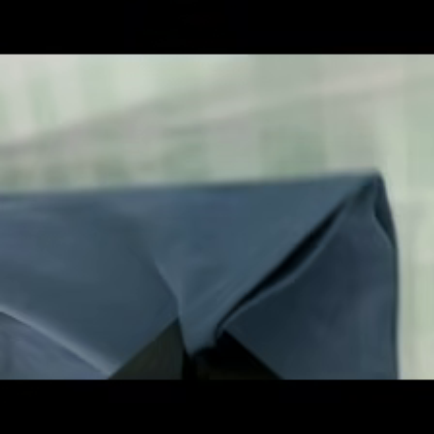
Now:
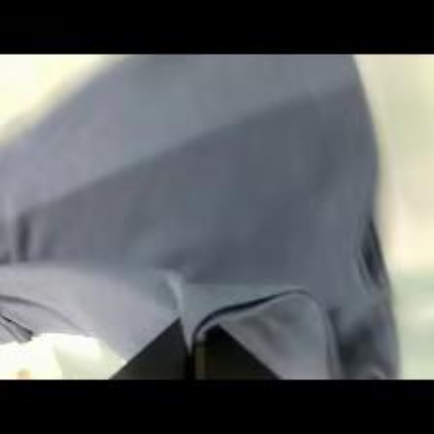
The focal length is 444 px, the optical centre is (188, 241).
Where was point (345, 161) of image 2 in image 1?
[367, 325]
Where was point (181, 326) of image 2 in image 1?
on the gripper
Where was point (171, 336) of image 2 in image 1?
on the gripper
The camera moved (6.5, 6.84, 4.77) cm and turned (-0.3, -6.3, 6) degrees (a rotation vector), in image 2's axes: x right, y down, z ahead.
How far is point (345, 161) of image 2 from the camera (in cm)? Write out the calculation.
In image 1: (367, 325)
Lens distortion: small
Without the rotation = (367, 325) rotated by (0.3, 6.3, -6) degrees = (435, 304)
Parallax in y = 304 - 161 = 143 px
Pixels from centre = 304 - 241 = 63 px
Depth = (focal length × move down - pixels from centre × move ahead) / parallax = (444 × 6.84 - 63 × 4.77) / 143 = (3036.96 - 300.51) / 143 = 2736.45 / 143 = 19.1 cm
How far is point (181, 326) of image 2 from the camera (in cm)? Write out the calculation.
In image 1: it moves with the camera, so can't triangulate
Estimated depth ≈ 17.7 cm
